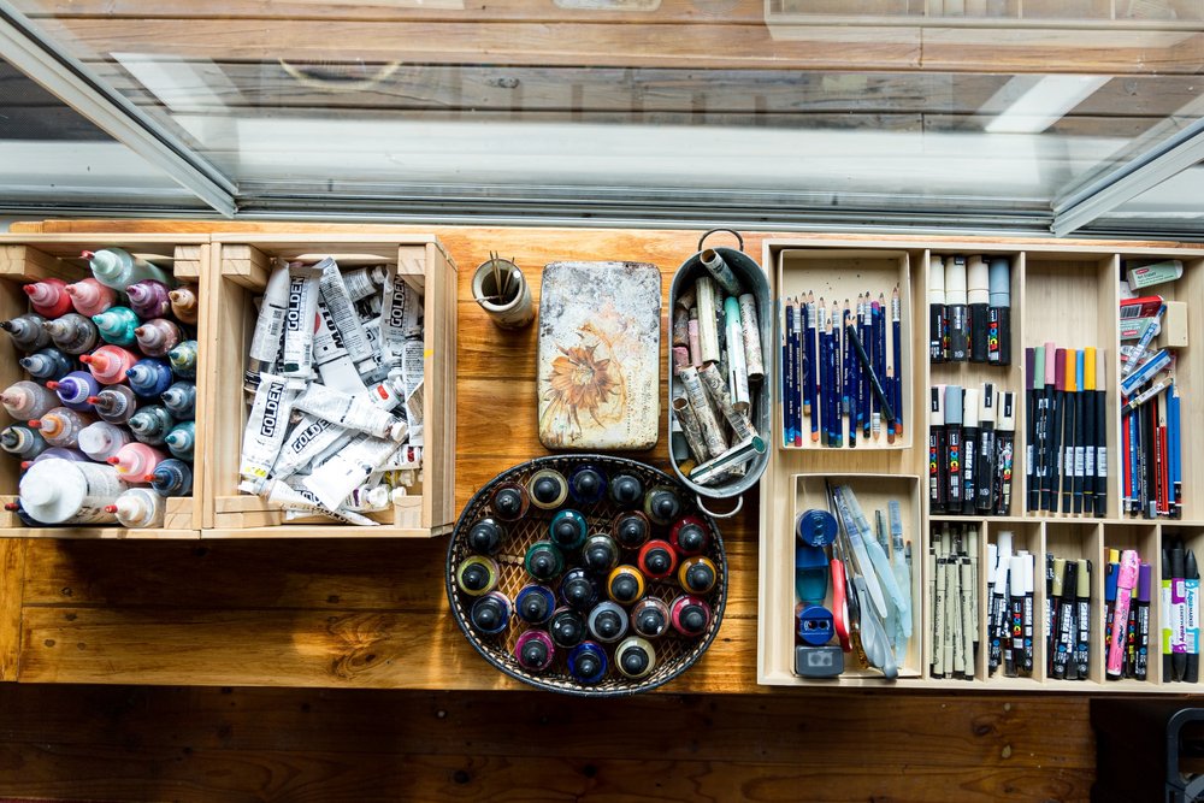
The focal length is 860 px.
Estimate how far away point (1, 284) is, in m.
0.933
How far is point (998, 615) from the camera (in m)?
1.019
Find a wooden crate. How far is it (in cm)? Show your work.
Position in the image: (230, 396)
Opposite edges: (322, 235), (331, 536)
Apparent size = √((331 - 322)² + (536 - 235)²) = 301 px
True size ≈ 32.8 cm
Depth = focal length · true size / apparent size = 860 · 32.8 / 301 = 93.7 cm
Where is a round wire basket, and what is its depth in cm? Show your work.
Position in the image: (597, 521)
Opposite edges: (453, 538), (720, 620)
Apparent size = √((720 - 453)² + (620 - 538)²) = 279 px
True size ≈ 32.4 cm
Depth = focal length · true size / apparent size = 860 · 32.4 / 279 = 99.9 cm
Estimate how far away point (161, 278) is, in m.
0.959
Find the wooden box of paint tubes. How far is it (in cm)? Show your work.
Position in the image: (332, 385)
Opposite edges: (328, 535), (337, 236)
Apparent size = √((337 - 328)² + (535 - 236)²) = 299 px
True size ≈ 33.3 cm
Depth = focal length · true size / apparent size = 860 · 33.3 / 299 = 95.8 cm
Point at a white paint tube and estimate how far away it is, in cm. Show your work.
Position in the image: (301, 501)
Opposite edges: (242, 483), (377, 525)
Apparent size = √((377 - 242)² + (525 - 483)²) = 141 px
True size ≈ 15.3 cm
Depth = focal length · true size / apparent size = 860 · 15.3 / 141 = 93.3 cm
